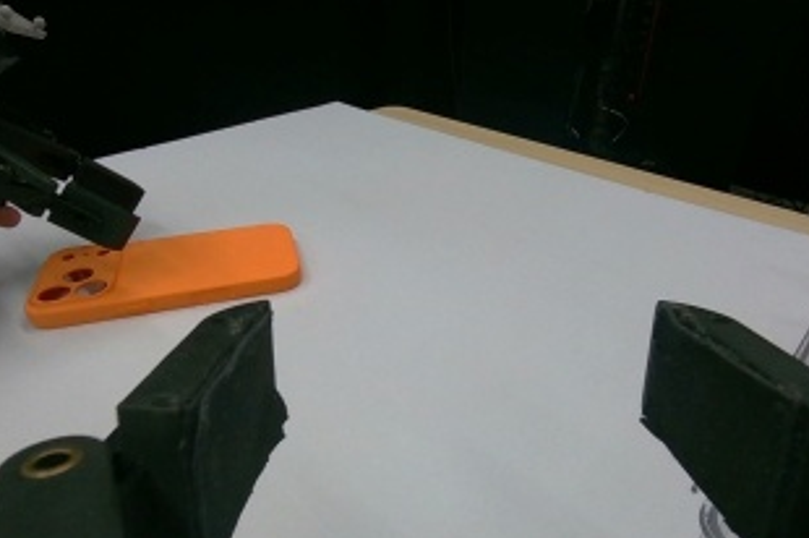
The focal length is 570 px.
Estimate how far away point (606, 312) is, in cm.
31.9
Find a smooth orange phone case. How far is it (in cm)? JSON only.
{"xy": [194, 270], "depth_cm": 33.8}
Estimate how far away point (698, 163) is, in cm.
170.9
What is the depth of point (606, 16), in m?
1.882
